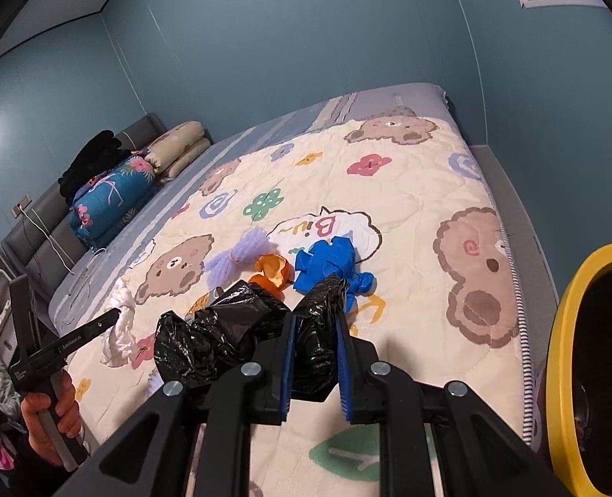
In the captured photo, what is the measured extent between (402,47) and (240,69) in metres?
1.101

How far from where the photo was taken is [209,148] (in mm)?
1851

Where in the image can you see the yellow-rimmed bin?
(563, 326)

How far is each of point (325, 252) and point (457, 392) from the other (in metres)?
0.246

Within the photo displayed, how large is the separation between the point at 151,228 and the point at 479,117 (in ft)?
6.241

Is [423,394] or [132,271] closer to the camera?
[423,394]

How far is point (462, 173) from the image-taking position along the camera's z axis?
337mm

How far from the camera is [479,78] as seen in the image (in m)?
0.992

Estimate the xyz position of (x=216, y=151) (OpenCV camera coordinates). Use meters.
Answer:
(-0.623, -0.679, 1.614)

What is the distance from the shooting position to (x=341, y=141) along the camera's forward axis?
0.578 m

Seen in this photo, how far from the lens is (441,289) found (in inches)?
8.58

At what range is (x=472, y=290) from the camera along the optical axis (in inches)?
7.94

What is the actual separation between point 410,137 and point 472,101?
4.011 feet

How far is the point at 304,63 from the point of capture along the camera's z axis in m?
1.332

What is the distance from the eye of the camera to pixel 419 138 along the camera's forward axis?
0.457 metres

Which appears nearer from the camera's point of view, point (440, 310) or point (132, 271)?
point (440, 310)

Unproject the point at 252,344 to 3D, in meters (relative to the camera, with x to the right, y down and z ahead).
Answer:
(-0.026, 0.047, 0.118)

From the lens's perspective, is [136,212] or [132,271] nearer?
[132,271]
